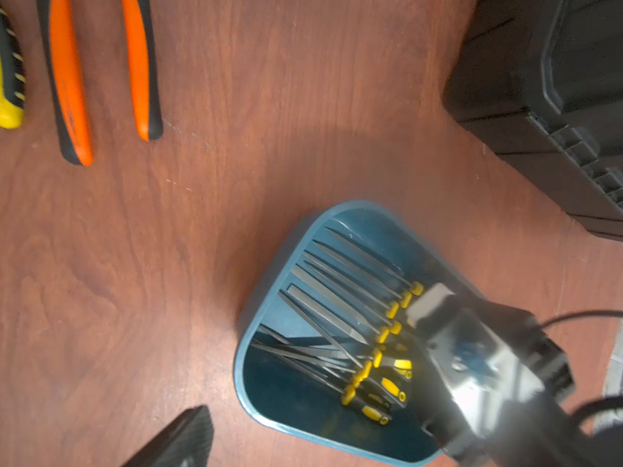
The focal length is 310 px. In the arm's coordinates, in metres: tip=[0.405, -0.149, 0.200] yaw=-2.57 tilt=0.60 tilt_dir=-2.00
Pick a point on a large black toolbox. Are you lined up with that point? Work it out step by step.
Large black toolbox: at (587, 87)
Going straight down, the gripper lands at: (245, 268)
Offset right in the image: about 0.206 m
Offset up in the image: about 0.124 m
Image right, in the arm's axes = (cos(yaw), sin(yaw)) = (cos(-2.57), sin(-2.57)) = (-0.841, -0.541)
Image up, in the arm's axes = (-sin(yaw), cos(yaw)) = (0.541, -0.841)
Move = offset right * image right + offset up * image up = 0.206 * (-0.841, -0.541) + 0.124 * (0.541, -0.841) = (-0.106, -0.216) m
Goal = tip + move = (0.405, -0.149) + (-0.106, -0.216) = (0.299, -0.365) m
Distance to move = sqrt((-0.106)^2 + (-0.216)^2) = 0.241 m
Lined up (within 0.02 m)? 0.241 >= 0.02, so no
